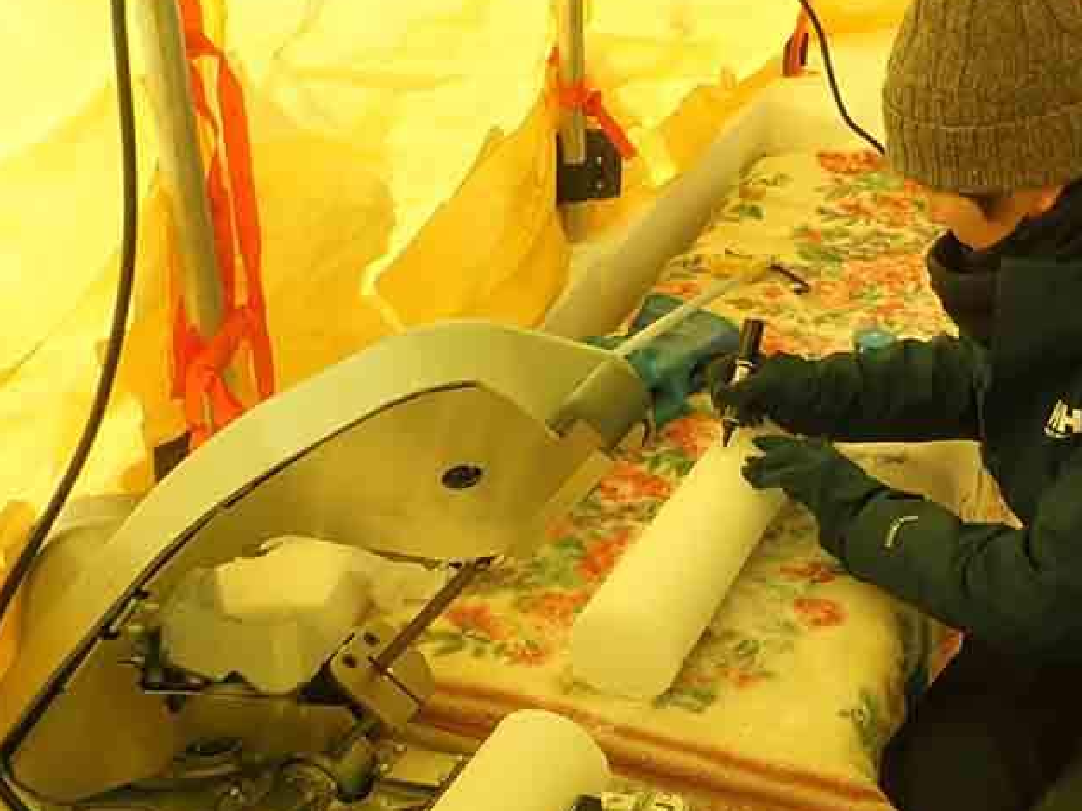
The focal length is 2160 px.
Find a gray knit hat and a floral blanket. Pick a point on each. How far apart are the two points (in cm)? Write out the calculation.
Gray knit hat: pixel (1005, 69), depth ≈ 165.9 cm
Floral blanket: pixel (792, 599), depth ≈ 193.0 cm
Offset in the image plane ≈ 45.2 cm
Depth offset = 193.0 - 165.9 = 27.1 cm
Total distance = √(offset in the image plane² + depth offset²) = √(45.2² + 27.1²) = 52.7 cm
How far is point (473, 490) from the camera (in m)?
1.544
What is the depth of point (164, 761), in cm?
165.7
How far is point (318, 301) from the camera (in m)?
1.945
